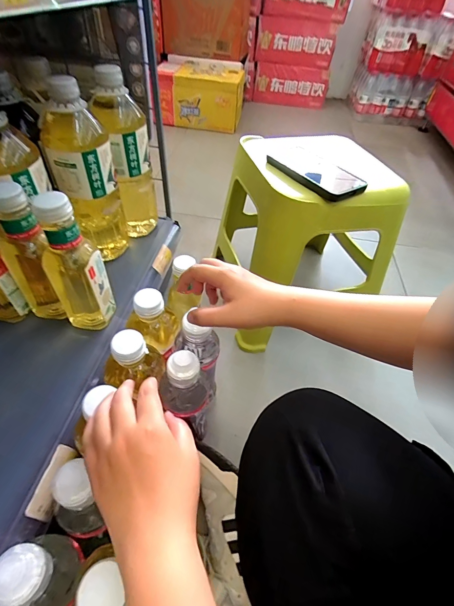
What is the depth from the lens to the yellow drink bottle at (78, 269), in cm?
43.4
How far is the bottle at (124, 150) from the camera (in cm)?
57.5
